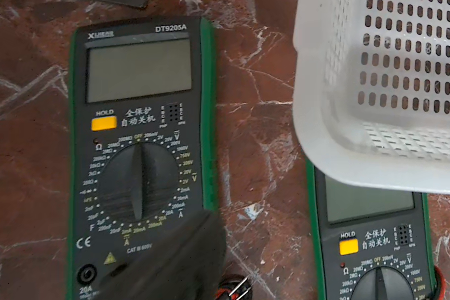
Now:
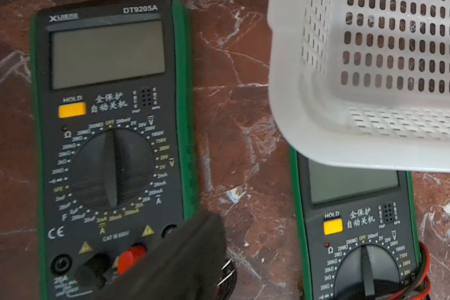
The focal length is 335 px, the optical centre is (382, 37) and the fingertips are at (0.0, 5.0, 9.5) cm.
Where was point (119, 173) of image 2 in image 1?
[145, 186]
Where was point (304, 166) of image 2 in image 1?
[321, 185]
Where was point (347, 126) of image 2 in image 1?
[365, 146]
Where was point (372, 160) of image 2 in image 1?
[390, 180]
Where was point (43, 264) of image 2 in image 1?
[70, 274]
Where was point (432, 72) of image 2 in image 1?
[447, 94]
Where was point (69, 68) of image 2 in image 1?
[102, 83]
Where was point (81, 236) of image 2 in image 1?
[106, 247]
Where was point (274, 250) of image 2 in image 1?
[289, 268]
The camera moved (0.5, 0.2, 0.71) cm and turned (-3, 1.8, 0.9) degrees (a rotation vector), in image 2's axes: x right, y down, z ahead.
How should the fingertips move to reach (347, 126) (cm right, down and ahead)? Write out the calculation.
In image 1: (365, 146)
Lens distortion: small
Without the rotation = (365, 146) rotated by (3, -1.8, -0.9) degrees = (356, 127)
Disparity in x = 356 - 347 = 9 px, too small to triangulate
Depth ≈ 17.8 cm
Right of the camera ≈ -1.8 cm
Down from the camera ≈ 4.4 cm
From the fingertips = (right, down, depth) - fingertips = (-1.8, 4.4, 17.8) - (0.0, 5.0, 9.5) = (-1.8, -0.6, 8.3) cm
Between the fingers? no
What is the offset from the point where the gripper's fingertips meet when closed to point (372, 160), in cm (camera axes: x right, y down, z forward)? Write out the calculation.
In image 1: (390, 180)
Lens distortion: small
Without the rotation = (390, 180) rotated by (3, -1.8, -0.9) degrees = (381, 160)
Disparity in x = 381 - 372 = 9 px, too small to triangulate
Depth ≈ 16.7 cm
Right of the camera ≈ -0.5 cm
Down from the camera ≈ 5.8 cm
From the fingertips = (right, down, depth) - fingertips = (-0.5, 5.8, 16.7) - (0.0, 5.0, 9.5) = (-0.5, 0.8, 7.2) cm
Between the fingers? no
